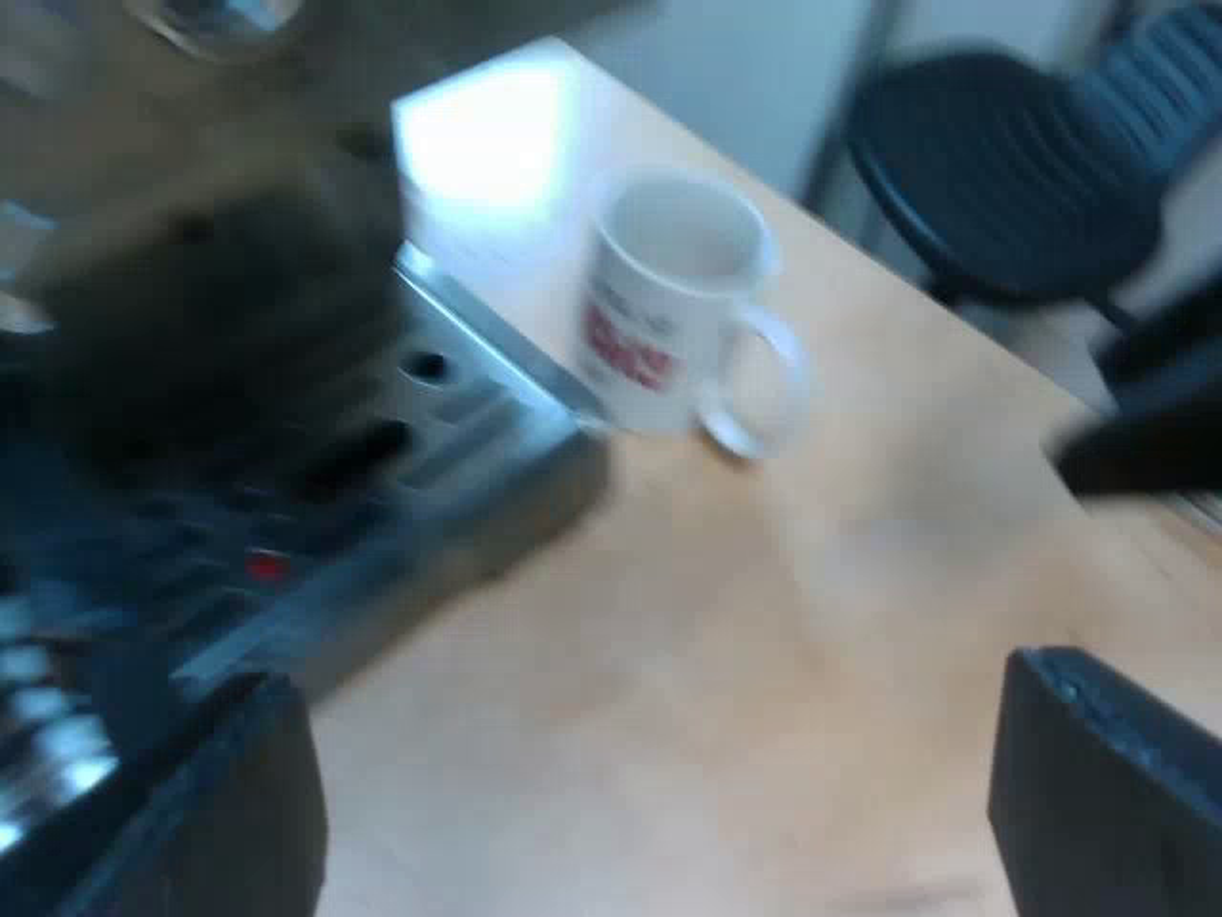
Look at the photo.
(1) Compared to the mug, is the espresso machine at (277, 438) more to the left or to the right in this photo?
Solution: left
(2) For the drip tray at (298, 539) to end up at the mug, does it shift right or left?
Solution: right
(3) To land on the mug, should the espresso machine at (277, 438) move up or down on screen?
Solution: up
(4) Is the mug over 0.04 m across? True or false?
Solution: True
